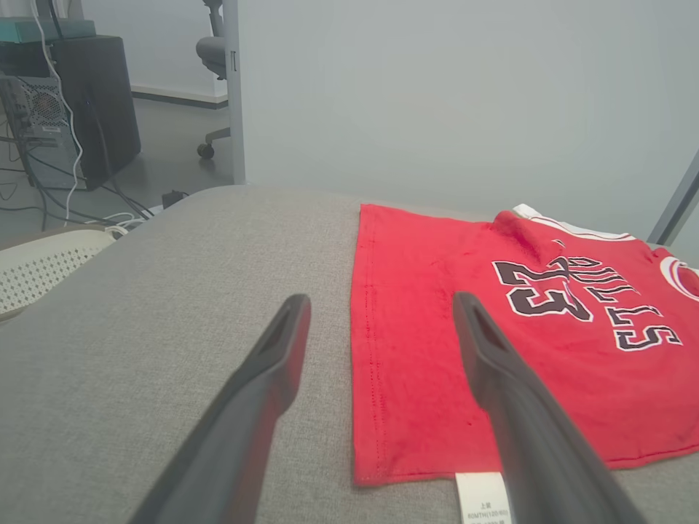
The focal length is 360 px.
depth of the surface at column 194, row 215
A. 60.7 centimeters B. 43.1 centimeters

B

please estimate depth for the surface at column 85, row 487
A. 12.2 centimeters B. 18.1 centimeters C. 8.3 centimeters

B

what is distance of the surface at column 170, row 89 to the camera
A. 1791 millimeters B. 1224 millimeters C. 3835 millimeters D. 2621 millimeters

D

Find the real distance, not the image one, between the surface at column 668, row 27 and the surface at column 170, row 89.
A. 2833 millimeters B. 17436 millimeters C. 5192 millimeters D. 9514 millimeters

A

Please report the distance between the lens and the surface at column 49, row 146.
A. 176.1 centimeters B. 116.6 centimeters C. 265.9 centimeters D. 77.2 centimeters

B

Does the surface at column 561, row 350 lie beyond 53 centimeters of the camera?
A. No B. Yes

A

